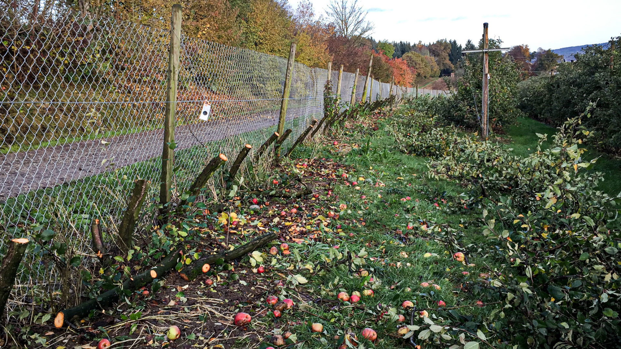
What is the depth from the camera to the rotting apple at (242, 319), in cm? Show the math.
Edge pixels: (234, 319), (251, 319)
Real span across the view ≈ 10.4 cm
Apparent span = 251 - 234 = 17 px
Focal length ≈ 360 px
Depth = focal length * real span / apparent span = 360 * 10.4 / 17 = 220.2 cm
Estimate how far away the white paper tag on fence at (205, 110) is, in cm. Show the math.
Edge pixels: (207, 100), (201, 119)
Real span across the view ≈ 18.9 cm
Apparent span = sqrt((207 - 201)^2 + (119 - 100)^2) = 20 px
Depth = focal length * real span / apparent span = 360 * 18.9 / 20 = 340.2 cm
